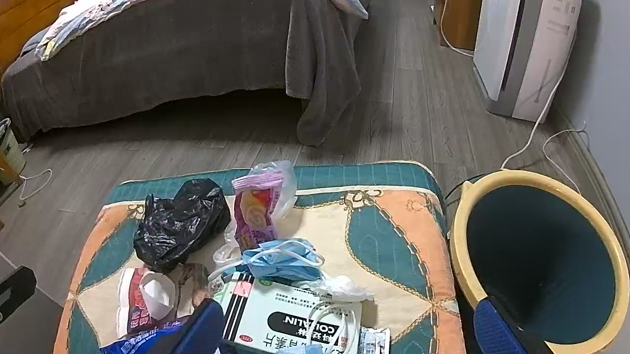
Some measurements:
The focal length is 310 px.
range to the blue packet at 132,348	235 mm
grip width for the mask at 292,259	37 mm
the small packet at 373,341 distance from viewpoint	268 mm
